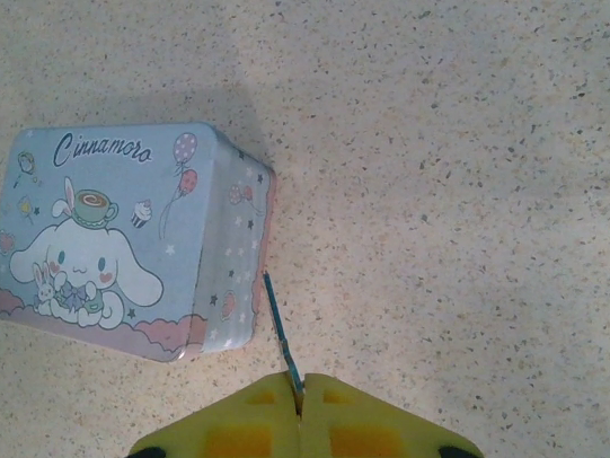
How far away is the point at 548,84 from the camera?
24.2cm

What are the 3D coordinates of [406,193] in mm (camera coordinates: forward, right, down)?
(263, 60, -21)

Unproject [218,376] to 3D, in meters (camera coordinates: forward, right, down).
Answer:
(0.293, -0.058, 0.099)

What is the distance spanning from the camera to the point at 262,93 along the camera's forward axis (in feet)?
1.033

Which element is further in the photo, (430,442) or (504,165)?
(504,165)

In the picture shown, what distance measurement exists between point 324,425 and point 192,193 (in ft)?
0.589

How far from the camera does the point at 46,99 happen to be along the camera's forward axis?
41.1cm

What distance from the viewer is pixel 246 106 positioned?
31.8 cm

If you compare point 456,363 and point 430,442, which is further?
point 456,363

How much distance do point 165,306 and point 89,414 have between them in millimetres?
174

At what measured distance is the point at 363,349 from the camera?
0.847 feet

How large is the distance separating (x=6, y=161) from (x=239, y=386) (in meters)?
0.330

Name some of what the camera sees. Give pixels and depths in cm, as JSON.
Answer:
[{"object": "key", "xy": [282, 333], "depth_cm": 27.7}]

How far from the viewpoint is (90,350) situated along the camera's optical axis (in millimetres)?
341

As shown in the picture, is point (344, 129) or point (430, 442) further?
point (344, 129)

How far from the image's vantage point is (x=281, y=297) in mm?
284

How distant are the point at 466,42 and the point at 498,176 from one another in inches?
3.34

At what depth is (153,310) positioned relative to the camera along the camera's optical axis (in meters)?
0.229
